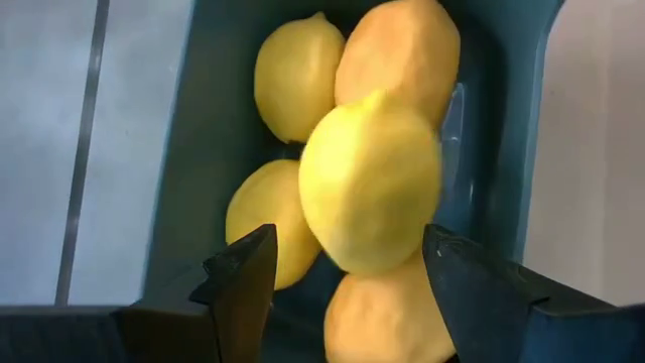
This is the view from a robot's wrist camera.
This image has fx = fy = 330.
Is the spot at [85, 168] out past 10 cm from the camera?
Yes

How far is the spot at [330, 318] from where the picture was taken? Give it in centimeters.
13.7

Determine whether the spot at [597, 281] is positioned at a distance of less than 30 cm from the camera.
Yes

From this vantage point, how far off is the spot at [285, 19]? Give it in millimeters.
169

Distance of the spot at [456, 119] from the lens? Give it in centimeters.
17.2

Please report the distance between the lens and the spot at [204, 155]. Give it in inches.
6.0

